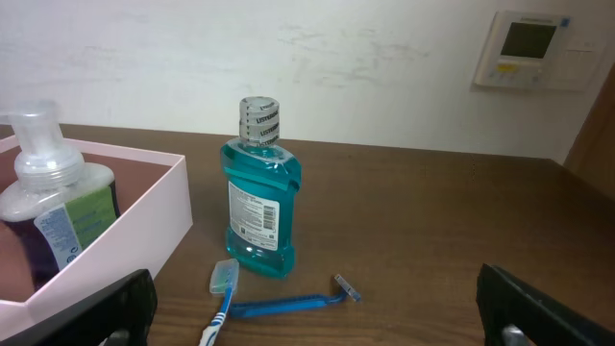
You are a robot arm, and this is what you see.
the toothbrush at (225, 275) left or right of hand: left
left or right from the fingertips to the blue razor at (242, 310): left
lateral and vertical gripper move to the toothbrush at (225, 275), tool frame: left 78 millimeters / down 145 millimeters
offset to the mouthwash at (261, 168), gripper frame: left 36 millimeters / down 32 millimeters / forward 160 millimeters
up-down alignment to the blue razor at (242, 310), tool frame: down 151 millimeters
